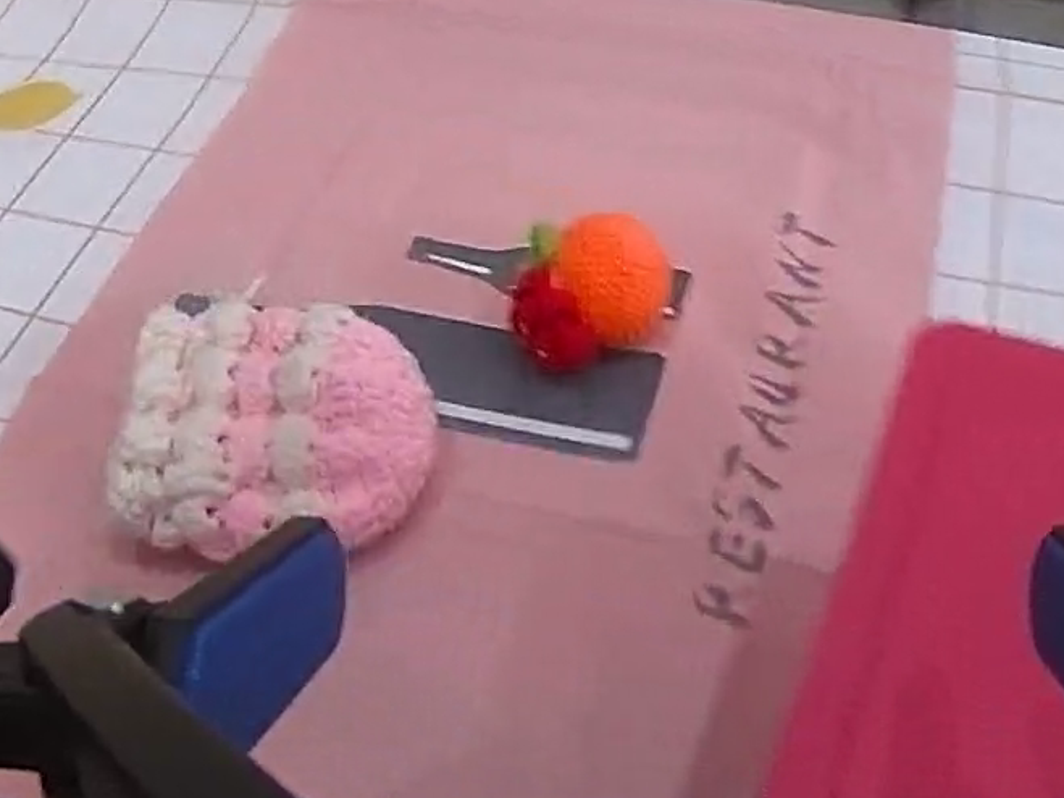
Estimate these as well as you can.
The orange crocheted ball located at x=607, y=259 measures 3.1cm across.
